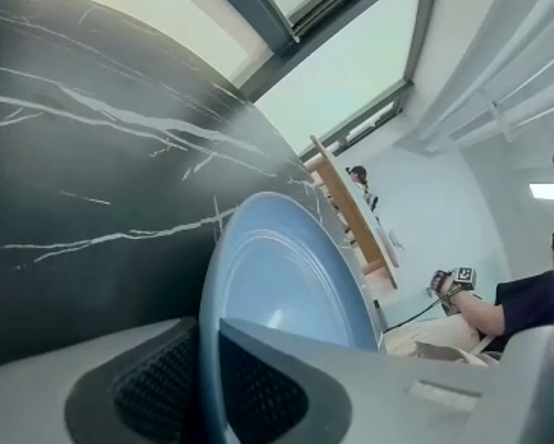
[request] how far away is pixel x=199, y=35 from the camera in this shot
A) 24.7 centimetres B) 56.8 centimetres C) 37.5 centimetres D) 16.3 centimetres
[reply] B
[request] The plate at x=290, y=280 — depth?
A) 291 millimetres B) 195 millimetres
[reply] B
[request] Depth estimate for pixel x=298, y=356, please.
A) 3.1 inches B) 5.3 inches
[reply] A
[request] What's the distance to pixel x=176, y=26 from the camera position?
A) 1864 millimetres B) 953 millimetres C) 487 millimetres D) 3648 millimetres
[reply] C
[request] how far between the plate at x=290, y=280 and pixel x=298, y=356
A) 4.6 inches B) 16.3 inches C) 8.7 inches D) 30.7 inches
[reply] A
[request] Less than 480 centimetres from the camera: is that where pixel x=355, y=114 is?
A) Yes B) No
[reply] A
